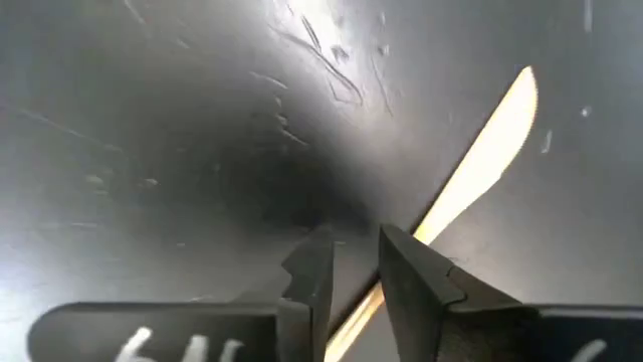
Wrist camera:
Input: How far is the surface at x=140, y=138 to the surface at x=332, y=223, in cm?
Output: approx 7.0cm
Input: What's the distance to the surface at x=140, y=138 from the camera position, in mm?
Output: Close to 104mm.
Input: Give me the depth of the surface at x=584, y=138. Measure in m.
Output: Its depth is about 0.128m.
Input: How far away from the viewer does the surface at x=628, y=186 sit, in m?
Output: 0.136m, roughly.
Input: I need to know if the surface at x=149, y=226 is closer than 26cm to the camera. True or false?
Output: true
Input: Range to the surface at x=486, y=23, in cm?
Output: 11.2cm, roughly.
